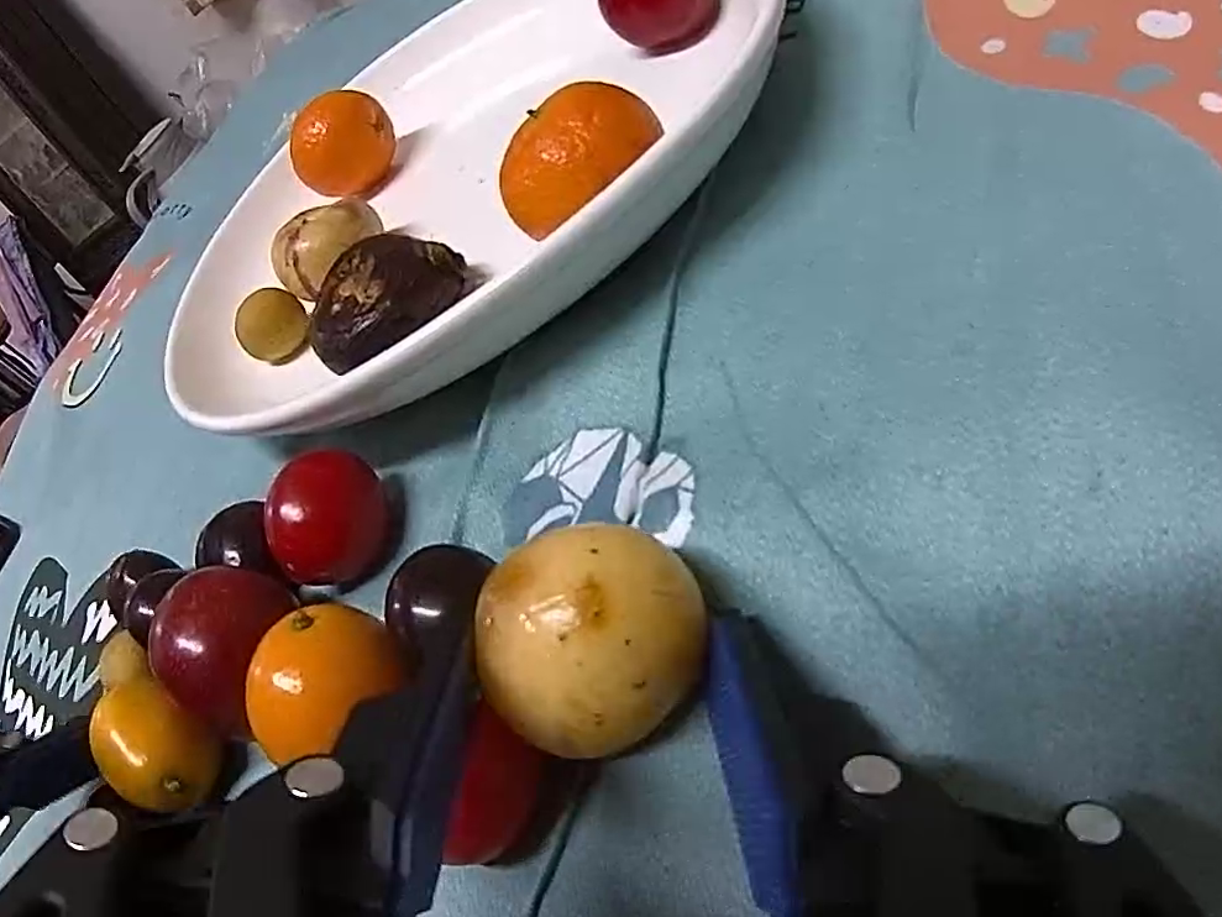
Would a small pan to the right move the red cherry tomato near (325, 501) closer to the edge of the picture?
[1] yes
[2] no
1

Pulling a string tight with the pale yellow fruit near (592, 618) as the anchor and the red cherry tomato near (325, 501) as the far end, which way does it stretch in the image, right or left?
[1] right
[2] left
2

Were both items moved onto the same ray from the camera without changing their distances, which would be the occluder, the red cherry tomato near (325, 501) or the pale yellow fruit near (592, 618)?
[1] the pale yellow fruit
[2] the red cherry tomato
1

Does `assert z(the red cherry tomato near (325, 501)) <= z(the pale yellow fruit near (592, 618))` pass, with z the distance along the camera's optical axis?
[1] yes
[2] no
2

